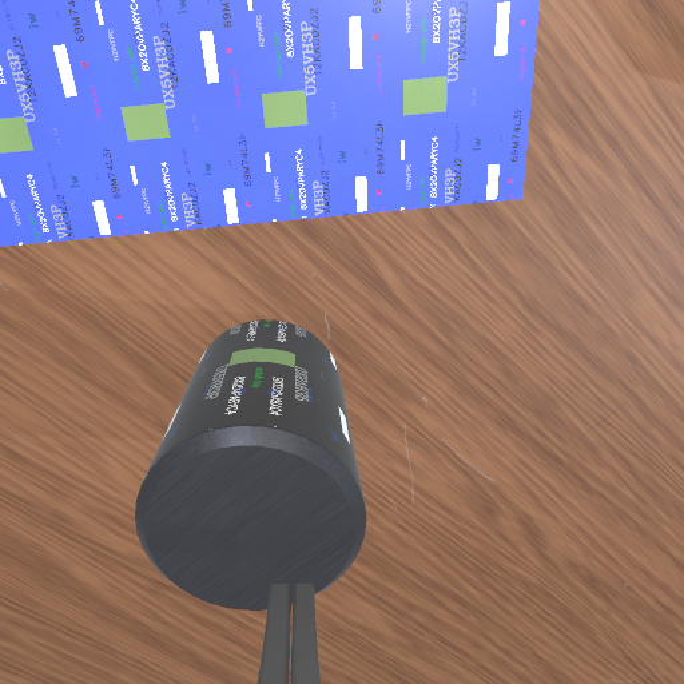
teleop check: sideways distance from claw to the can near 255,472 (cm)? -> 1.1 cm to the left.
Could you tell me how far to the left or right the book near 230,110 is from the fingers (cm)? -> 2.5 cm to the left.
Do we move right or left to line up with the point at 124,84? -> Left.
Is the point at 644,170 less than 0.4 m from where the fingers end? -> Yes.
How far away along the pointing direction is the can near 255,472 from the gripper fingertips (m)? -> 0.018 m.
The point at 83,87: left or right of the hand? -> Left.
